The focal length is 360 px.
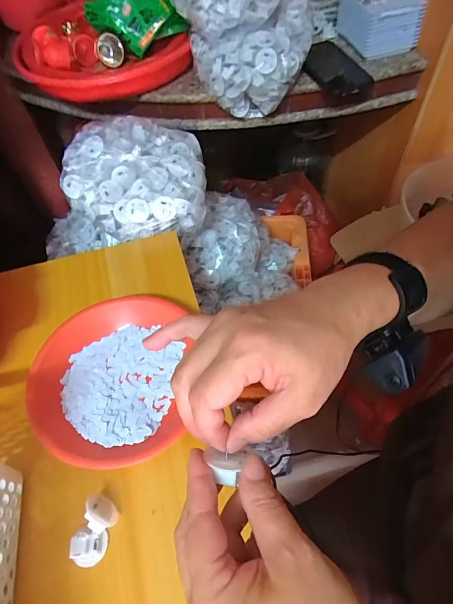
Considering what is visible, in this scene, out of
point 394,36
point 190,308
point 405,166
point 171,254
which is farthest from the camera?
point 405,166

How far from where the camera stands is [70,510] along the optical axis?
31.7cm

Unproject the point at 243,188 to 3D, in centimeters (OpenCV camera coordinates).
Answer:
(5.0, -31.9, 107.9)

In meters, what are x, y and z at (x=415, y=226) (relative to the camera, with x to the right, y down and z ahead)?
(0.167, -0.063, 0.323)

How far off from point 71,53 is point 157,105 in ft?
0.524

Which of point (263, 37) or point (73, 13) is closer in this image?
point (263, 37)

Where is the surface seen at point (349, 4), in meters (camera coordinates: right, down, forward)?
(0.216, -0.513, 0.681)

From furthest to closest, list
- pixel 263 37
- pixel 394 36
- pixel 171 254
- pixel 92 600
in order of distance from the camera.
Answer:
pixel 394 36
pixel 263 37
pixel 171 254
pixel 92 600

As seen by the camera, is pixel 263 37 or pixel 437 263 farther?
pixel 263 37

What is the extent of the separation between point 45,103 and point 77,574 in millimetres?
829

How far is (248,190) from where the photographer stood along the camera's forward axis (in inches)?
42.72

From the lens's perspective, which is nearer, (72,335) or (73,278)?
(72,335)

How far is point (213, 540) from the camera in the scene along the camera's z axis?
170 millimetres

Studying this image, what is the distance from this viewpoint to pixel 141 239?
538 mm

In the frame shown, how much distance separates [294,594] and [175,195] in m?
0.485

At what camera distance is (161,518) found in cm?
31.1

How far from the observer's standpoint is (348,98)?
0.672 metres

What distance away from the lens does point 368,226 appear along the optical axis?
2.148 feet

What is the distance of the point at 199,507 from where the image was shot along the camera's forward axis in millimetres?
185

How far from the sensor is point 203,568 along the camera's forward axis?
16.0 centimetres

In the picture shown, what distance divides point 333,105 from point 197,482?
0.696 metres

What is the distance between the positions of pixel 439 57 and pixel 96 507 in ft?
2.759

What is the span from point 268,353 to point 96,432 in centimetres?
24.7
